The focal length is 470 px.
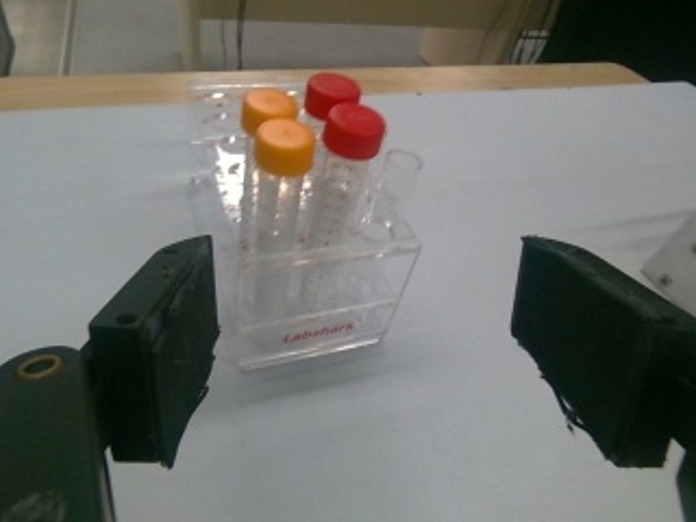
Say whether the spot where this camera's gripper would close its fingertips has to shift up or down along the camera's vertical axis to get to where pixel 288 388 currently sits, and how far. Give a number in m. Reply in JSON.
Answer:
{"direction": "down", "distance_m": 0.054}

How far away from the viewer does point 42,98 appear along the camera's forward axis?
0.393 metres

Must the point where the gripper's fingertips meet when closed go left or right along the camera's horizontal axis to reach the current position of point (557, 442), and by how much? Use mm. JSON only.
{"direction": "right", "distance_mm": 98}

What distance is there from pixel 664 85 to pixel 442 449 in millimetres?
600

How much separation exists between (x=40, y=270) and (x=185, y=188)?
0.106m

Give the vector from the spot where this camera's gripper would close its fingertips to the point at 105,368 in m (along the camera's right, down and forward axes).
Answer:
(-0.038, 0.009, -0.047)

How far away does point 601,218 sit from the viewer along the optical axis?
377 millimetres

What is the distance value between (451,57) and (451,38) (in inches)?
3.19

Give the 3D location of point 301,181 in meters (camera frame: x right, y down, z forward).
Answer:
(-0.017, -0.028, 0.166)

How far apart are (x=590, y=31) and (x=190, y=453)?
5.260ft

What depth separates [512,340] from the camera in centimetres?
27.3

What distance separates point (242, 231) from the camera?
0.190 metres

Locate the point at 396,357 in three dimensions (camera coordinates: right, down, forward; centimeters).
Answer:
(2.5, 5.1, 24.9)

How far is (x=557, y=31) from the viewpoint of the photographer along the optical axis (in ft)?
4.731

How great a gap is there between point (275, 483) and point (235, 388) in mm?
47

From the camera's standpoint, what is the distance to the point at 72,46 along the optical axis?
1.835 meters

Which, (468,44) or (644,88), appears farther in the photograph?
(468,44)

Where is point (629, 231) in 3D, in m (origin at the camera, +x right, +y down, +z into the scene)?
(0.214, -0.022, 0.372)

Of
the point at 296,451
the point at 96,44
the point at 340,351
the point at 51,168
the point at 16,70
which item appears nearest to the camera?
the point at 296,451

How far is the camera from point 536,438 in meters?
0.232

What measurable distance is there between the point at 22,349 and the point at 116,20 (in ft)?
7.765

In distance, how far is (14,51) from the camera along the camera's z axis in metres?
1.582

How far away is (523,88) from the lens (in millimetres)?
580

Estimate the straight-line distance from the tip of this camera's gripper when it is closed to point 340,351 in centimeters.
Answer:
13.8

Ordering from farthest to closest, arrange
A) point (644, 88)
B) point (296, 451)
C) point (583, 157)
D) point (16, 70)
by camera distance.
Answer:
1. point (16, 70)
2. point (644, 88)
3. point (583, 157)
4. point (296, 451)

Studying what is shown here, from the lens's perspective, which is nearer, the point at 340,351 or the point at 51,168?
the point at 340,351
